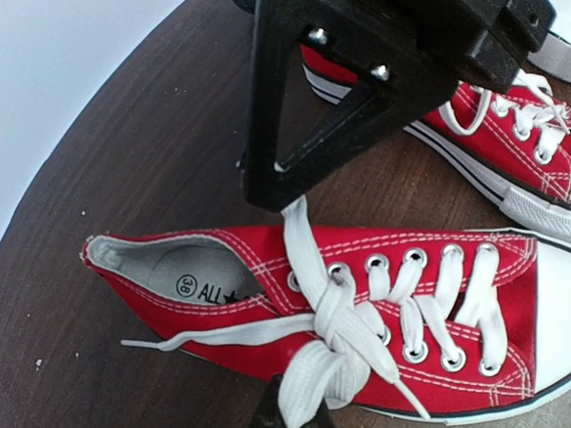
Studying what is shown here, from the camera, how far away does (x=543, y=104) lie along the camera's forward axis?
5.61 inches

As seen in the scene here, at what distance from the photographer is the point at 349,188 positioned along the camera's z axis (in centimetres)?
19.7

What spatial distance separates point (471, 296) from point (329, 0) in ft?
0.375

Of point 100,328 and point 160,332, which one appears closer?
point 160,332

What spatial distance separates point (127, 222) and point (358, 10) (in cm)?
22.2

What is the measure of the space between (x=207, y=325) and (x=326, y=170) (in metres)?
0.078

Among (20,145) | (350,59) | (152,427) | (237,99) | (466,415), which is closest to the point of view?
(350,59)

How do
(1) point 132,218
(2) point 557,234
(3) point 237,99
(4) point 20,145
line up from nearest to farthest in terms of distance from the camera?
(2) point 557,234
(1) point 132,218
(3) point 237,99
(4) point 20,145

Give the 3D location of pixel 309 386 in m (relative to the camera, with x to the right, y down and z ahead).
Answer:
(0.006, 0.047, 0.081)

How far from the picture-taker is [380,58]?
82 millimetres

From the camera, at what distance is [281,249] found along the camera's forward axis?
0.431 ft

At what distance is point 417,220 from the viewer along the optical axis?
0.177 m

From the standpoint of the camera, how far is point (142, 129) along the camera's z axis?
10.94 inches

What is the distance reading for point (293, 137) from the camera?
0.225 meters

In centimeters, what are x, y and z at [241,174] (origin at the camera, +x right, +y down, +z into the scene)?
(-3.0, -2.7, 22.3)

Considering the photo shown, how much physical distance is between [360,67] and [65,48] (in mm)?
397

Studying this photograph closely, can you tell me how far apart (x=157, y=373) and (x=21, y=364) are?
0.165 metres

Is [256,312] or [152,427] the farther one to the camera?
[152,427]

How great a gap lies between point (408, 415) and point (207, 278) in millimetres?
117

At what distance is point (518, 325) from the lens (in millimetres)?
104

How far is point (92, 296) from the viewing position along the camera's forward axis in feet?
0.707

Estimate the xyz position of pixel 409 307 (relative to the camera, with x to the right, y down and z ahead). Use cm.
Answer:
(4.8, 3.6, 11.8)

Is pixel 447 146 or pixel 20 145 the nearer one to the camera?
pixel 447 146
